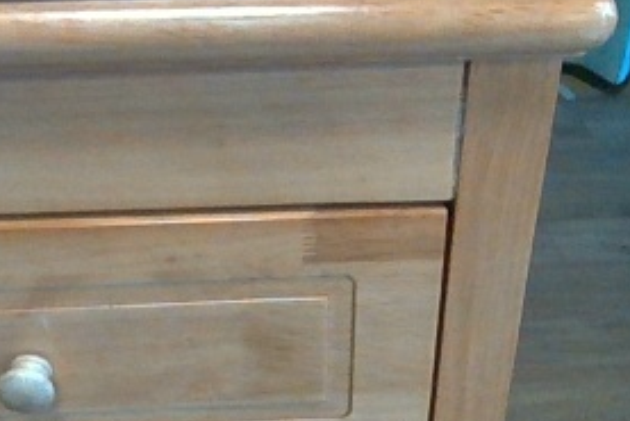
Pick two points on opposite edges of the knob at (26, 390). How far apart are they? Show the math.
True span ~ 2.5 cm
Edge pixels: (26, 356), (26, 413)
Span in the image = 413 - 356 = 57 px
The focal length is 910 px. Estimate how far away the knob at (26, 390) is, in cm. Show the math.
Distance from the camera = focal length * true span / span in the image = 910 * 2.5 / 57 = 39.9 cm
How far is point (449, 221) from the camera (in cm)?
38.9
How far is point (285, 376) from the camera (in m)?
0.422
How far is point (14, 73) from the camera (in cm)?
33.4
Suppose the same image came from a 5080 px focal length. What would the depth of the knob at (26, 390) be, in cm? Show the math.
Distance from the camera = focal length * true span / span in the image = 5080 * 2.5 / 57 = 222.8 cm
